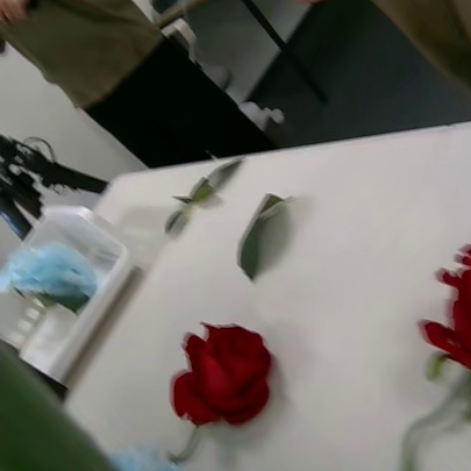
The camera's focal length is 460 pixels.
> At what distance from the camera does the deep red fabric rose at (229, 373) appear (inches)?
It's roughly 14.4 inches from the lens.
> Width of the deep red fabric rose at (229, 373) please. In inches, please.
Approximately 3.0 inches.
